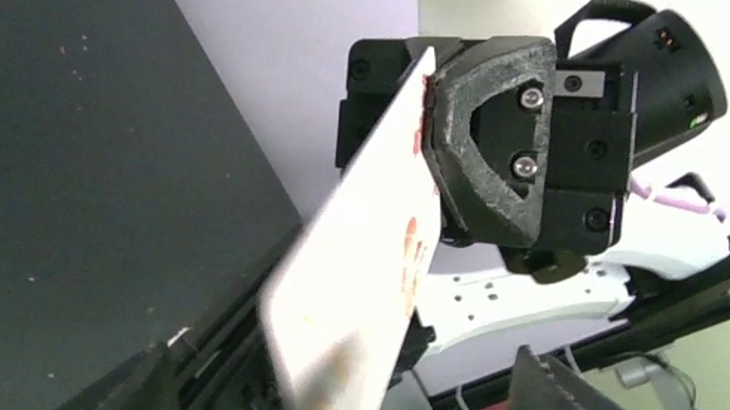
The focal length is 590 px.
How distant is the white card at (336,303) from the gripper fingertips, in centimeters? 2.1 cm
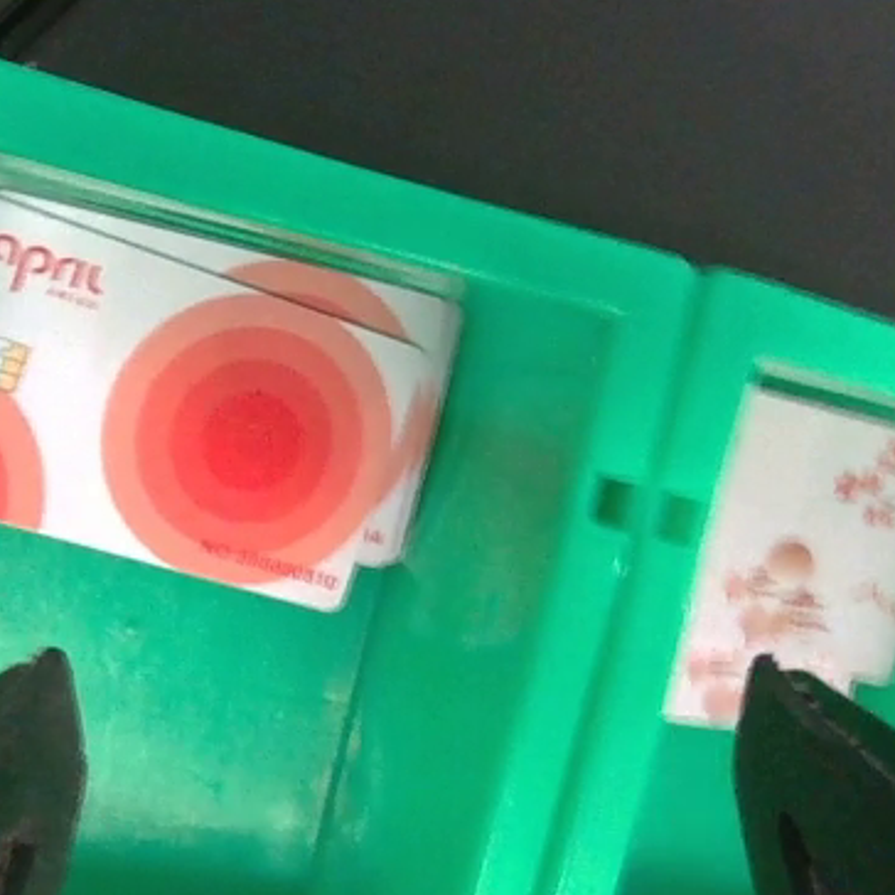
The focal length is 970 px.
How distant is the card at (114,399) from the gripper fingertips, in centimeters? 9.2 cm
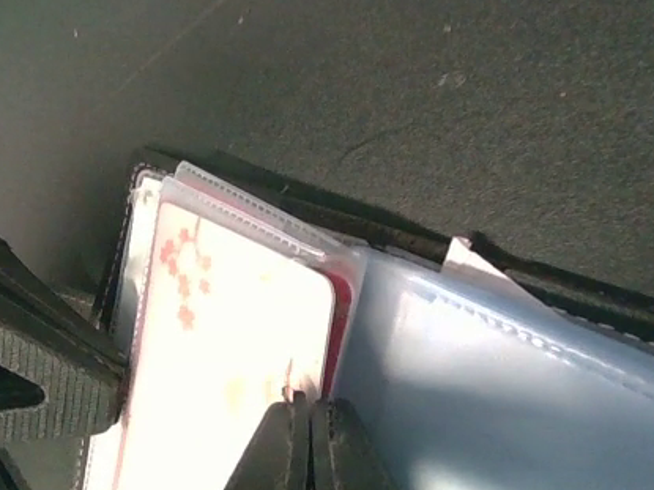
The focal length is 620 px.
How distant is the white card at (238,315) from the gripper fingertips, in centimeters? 2.6 cm
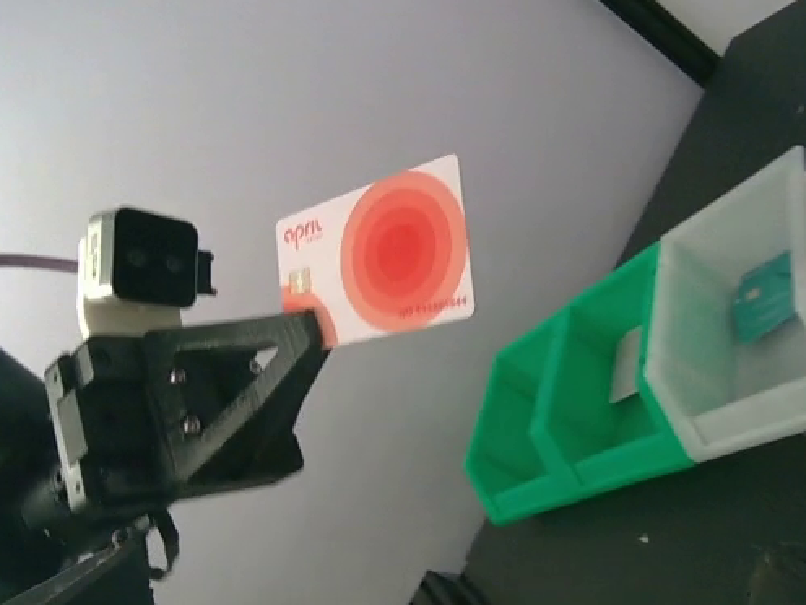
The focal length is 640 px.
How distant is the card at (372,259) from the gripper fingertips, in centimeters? 14.3 cm
